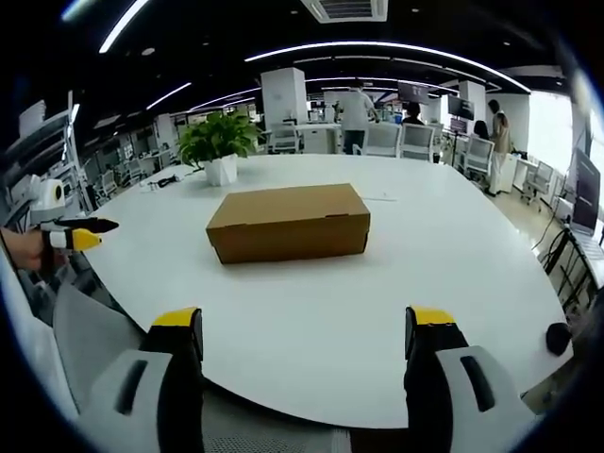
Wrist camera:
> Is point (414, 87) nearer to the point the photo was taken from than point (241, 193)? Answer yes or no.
No
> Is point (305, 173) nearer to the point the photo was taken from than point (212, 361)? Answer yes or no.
No
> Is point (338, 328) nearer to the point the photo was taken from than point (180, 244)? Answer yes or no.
Yes
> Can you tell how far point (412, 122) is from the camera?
Somewhere near 2.111 m.
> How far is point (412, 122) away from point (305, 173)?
Just about 2.229 m.
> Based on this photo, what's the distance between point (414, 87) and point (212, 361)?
3.646 m
